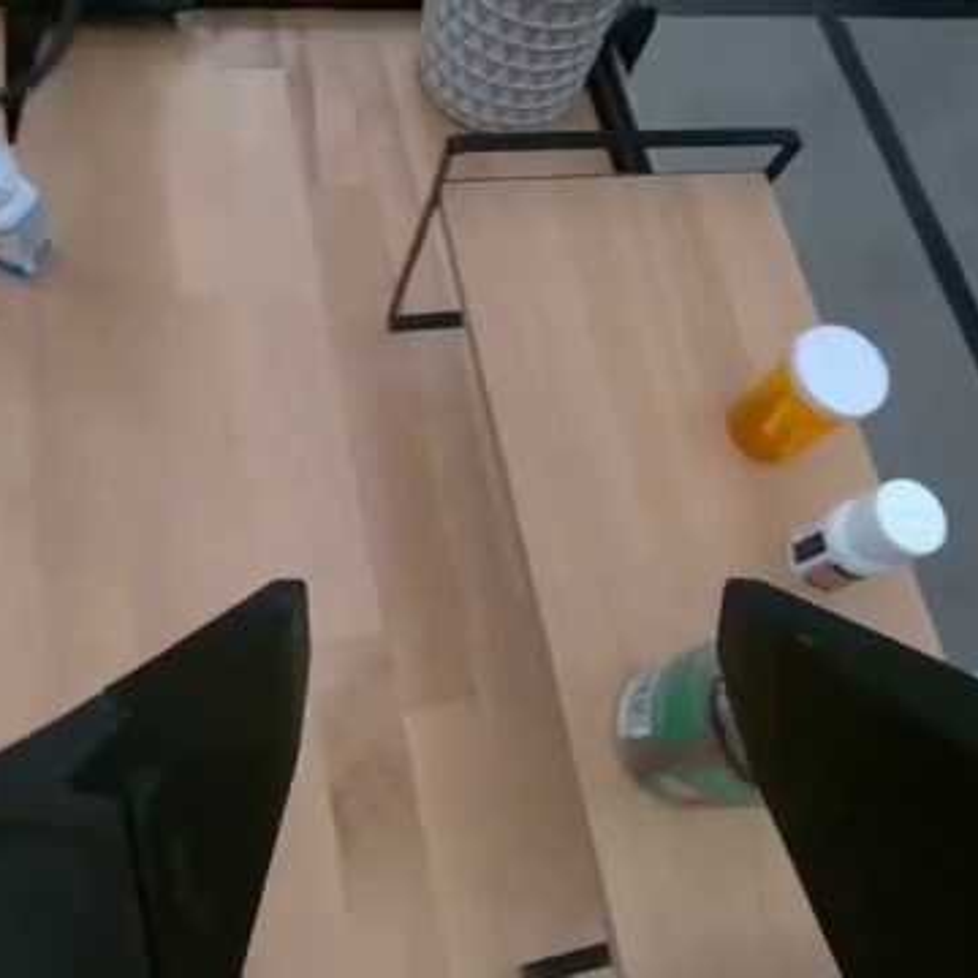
Operator: Robot, is the white cap @ (840, 376) under 840 mm from your finger tips? (Y/N)
Robot: Y
Operator: Forward gap along the approach axis between gripper tips and the white-capped bottle @ (884, 528), in mm? Number only.
Robot: 238
Operator: The white-capped bottle @ (884, 528) — left of the gripper or not? (Y/N)
Robot: N
